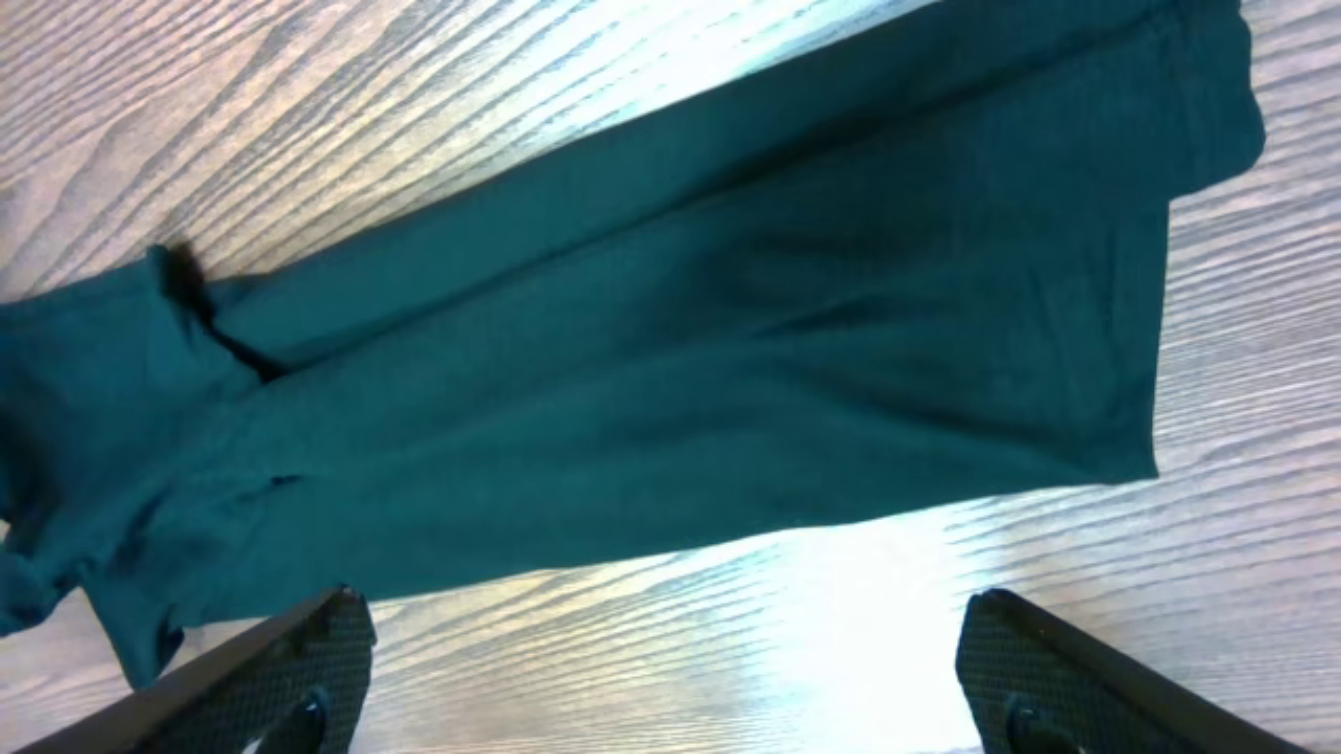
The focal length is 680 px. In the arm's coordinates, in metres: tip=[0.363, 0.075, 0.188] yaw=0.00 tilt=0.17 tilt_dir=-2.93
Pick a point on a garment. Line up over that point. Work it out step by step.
Garment: pixel (780, 315)
Going straight down, the gripper lands at: (749, 245)
Gap right in the picture ≈ 0.014 m
Gap up in the picture ≈ -0.027 m
Picture right, in the arm's axes = (cos(yaw), sin(yaw)) = (cos(0.00), sin(0.00)) = (1.000, 0.000)
Picture up, in the arm's axes = (-sin(yaw), cos(yaw)) = (0.000, 1.000)
Move = gap right · picture right + gap up · picture up = 0.014 · (1.000, 0.000) + (-0.027) · (0.000, 1.000) = (0.014, -0.027) m
New position = tip + move = (0.363, 0.075) + (0.014, -0.027) = (0.377, 0.048) m
Length of the move = √(0.014² + (-0.027)²) = 0.030 m
Lined up already (within 0.02 m)? 0.030 ≥ 0.02, so no
